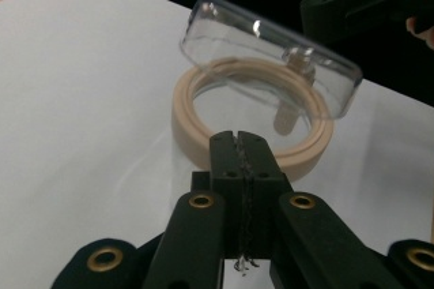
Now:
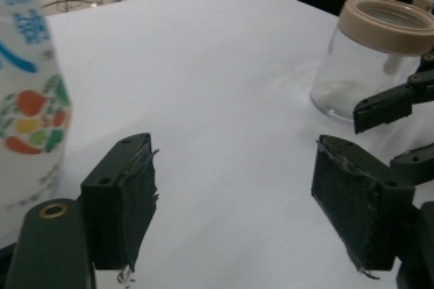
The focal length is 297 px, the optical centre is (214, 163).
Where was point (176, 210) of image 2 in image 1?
out of view
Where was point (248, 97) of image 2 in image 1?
[69, 233]
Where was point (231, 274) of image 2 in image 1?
out of view
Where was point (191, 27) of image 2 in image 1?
out of view
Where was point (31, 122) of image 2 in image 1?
out of view
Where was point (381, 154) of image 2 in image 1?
out of view
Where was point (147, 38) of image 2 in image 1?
out of view
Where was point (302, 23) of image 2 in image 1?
[169, 44]
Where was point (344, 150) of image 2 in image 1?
on the gripper
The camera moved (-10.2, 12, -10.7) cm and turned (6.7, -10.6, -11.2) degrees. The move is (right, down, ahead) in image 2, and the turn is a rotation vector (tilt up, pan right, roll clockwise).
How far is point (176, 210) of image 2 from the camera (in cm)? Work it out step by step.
Same point in image 1: out of view, so can't triangulate
Depth by eye ≈ 20.3 cm
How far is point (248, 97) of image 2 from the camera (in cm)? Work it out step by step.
Same point in image 1: (69, 233)
Lens distortion: small
Corrected for the turn = (69, 233) rotated by (-6.7, 10.6, 11.2) degrees = (115, 241)
Parallax in y = 241 - 97 = 144 px
Pixels from centre = 241 - 163 = 78 px
Depth = (focal length * move down - pixels from centre * move ahead) / parallax = (297 * 12 - 78 * (-10.7)) / 144 = (3564 - (-834.6)) / 144 = 4398.6 / 144 = 30.5 cm
